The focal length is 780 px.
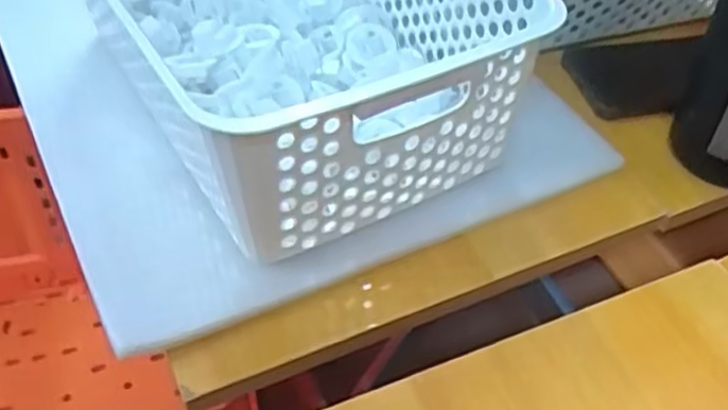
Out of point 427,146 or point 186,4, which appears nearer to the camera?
point 427,146

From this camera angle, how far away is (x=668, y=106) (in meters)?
0.53

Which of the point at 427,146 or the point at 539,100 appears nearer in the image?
the point at 427,146

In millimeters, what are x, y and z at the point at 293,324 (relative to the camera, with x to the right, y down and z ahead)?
(-35, 61, 412)

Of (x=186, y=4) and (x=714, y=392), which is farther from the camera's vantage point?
(x=186, y=4)

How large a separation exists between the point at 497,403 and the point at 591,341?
0.07 meters

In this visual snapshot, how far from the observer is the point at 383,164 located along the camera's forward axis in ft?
1.32

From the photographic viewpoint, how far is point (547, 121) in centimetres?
51.3

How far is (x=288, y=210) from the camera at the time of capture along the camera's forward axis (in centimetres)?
39.6

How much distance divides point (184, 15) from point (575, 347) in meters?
0.33

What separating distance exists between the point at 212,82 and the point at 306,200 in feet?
0.45

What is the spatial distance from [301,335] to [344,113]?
0.12m

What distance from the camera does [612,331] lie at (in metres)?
0.41

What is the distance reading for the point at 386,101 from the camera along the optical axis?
360mm

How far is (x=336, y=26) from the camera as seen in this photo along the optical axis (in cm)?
54.1

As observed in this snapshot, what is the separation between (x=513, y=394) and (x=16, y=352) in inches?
29.61

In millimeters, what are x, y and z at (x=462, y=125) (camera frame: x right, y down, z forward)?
(54, -43, 417)

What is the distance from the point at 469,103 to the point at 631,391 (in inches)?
6.71

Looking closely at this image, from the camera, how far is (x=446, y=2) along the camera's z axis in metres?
0.50

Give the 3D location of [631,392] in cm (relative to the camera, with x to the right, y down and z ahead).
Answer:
(13.7, 9.6, 38.9)

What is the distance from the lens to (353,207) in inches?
16.48
